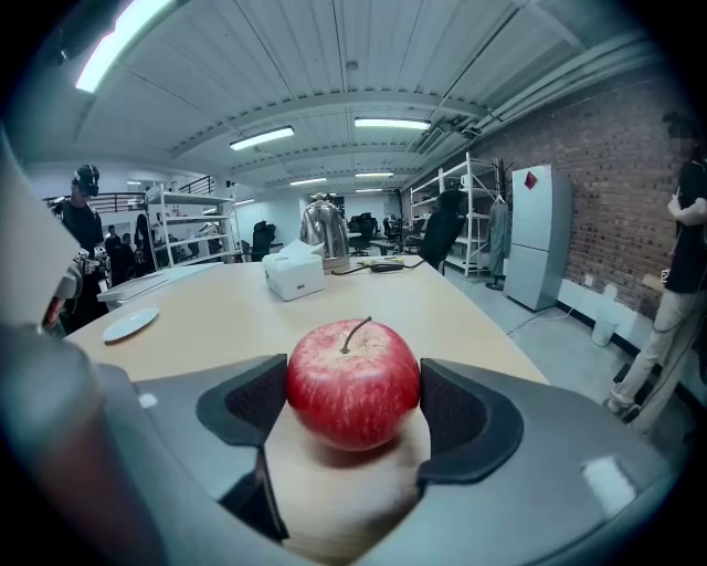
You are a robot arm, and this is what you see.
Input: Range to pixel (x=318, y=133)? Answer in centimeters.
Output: 270.1 cm
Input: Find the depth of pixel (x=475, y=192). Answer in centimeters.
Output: 225.5 cm
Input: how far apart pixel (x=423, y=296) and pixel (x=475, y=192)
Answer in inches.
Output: 121.5 in
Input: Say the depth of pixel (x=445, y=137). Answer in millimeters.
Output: 2376 mm
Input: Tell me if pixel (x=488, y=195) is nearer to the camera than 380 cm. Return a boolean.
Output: true
